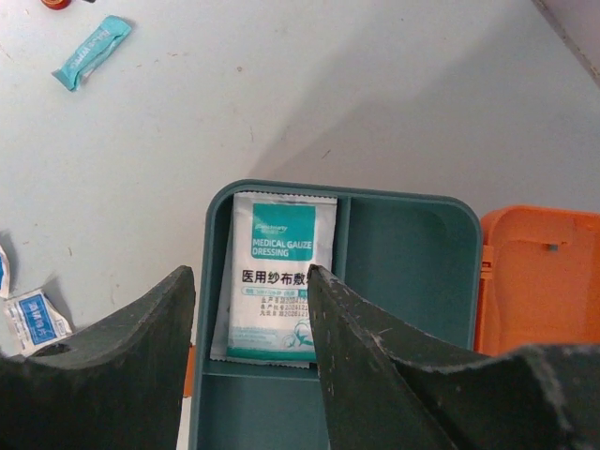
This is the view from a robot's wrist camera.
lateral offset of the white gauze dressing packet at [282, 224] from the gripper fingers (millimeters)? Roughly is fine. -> right 18 mm
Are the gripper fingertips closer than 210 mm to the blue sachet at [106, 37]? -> no
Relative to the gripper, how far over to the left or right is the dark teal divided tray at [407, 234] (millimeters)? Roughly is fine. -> right 94 mm
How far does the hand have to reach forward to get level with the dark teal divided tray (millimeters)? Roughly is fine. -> roughly 68 mm
